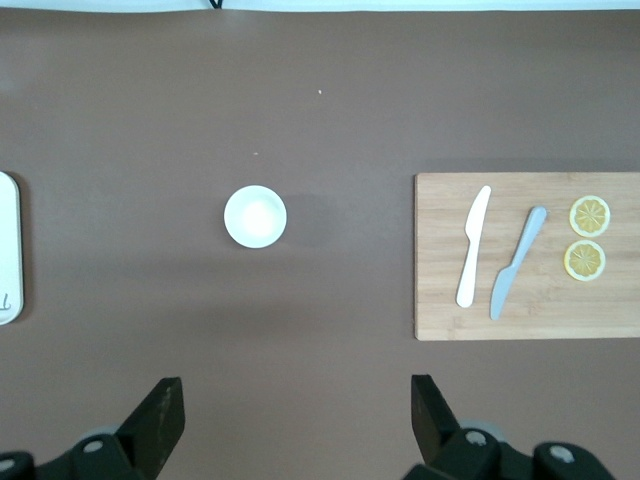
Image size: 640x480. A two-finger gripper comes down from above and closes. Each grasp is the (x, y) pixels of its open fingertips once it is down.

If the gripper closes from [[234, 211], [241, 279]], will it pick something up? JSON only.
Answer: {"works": false, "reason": "finger_hits_object"}

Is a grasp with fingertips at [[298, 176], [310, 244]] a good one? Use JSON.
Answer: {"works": false, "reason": "misses"}

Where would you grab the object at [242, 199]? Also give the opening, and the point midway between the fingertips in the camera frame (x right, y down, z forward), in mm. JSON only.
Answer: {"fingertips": [[254, 250], [266, 185]], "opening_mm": 90, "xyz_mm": [-83, -32, 522]}

